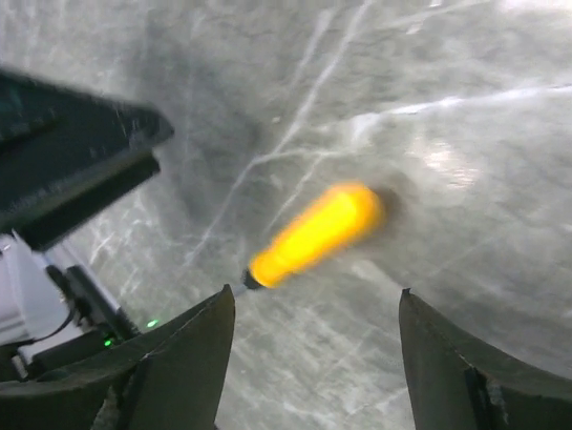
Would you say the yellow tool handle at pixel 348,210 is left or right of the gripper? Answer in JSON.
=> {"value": "right"}
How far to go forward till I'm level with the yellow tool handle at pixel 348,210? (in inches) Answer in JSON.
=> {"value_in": 1.1}
